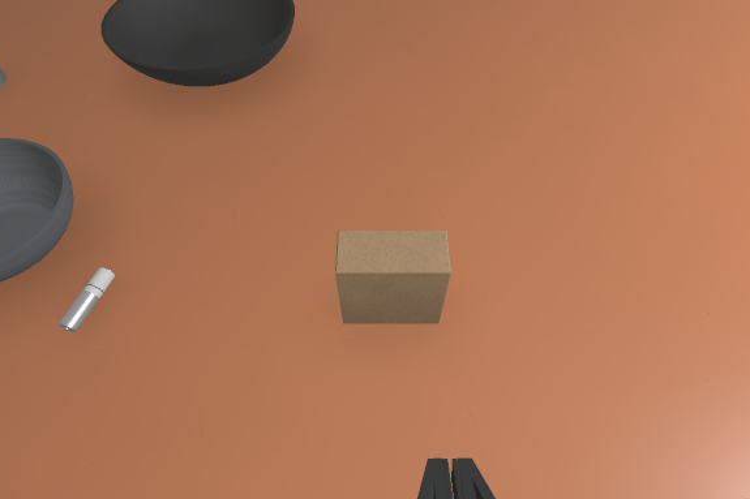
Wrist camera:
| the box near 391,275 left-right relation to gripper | left |
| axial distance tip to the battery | 15 cm |
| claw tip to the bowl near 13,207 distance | 37 cm |
